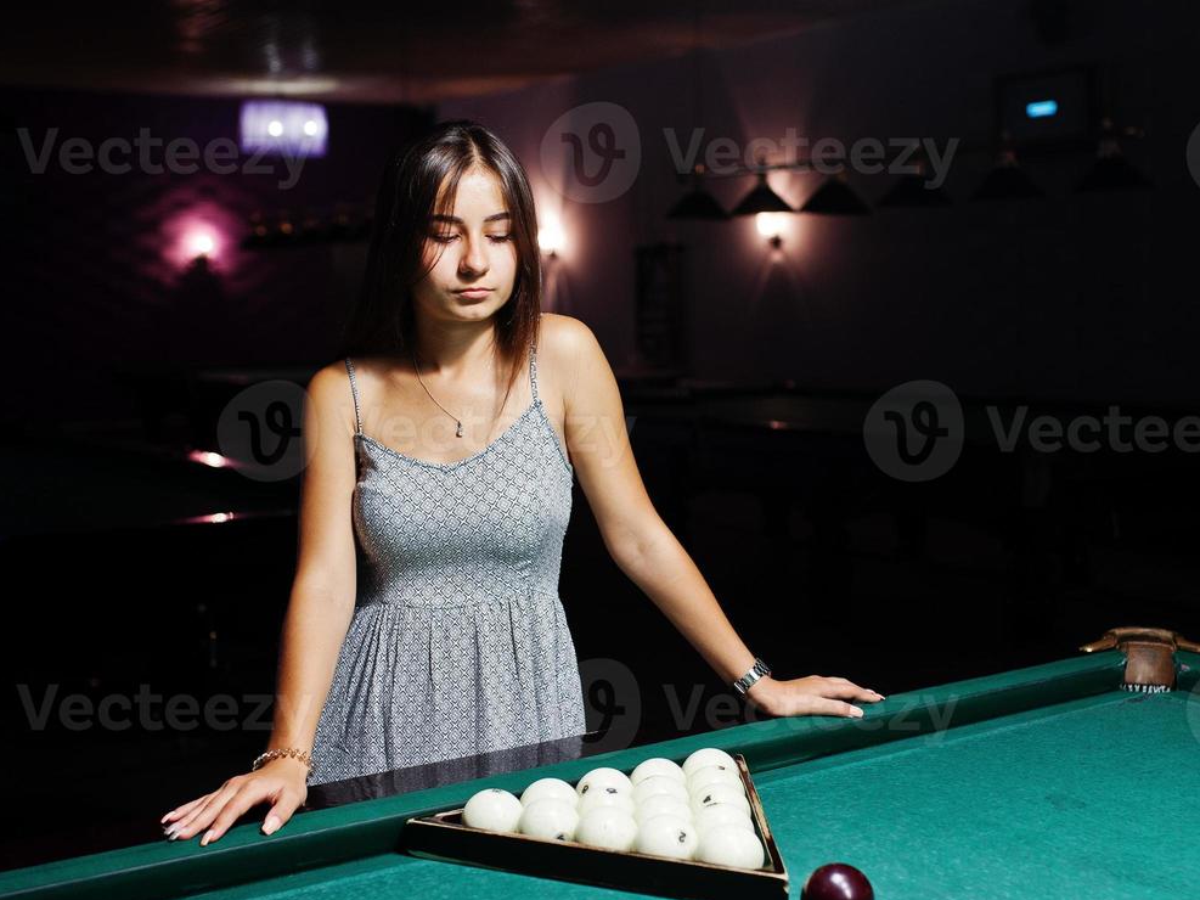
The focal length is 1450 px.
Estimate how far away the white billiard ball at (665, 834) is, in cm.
135.8
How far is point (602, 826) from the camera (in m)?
1.379
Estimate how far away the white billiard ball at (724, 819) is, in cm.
138.3
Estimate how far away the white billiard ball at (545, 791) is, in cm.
147.5
